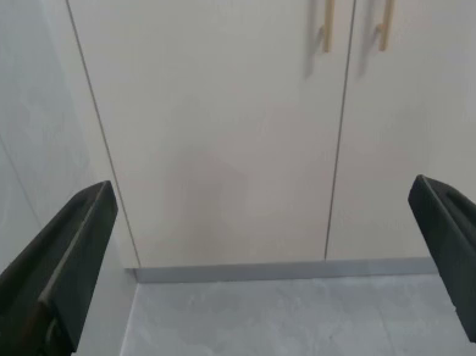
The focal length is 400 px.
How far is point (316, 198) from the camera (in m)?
0.695
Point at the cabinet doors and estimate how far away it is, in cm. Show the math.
Location: (211, 107)
Opposite edges: (103, 126), (338, 126)
Apparent span = 338 - 103 = 235 px
Actual span ≈ 35.7 cm
Distance = focal length · actual span / apparent span = 400 · 35.7 / 235 = 60.8 cm
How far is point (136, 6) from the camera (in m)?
0.509
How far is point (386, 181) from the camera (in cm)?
67.8
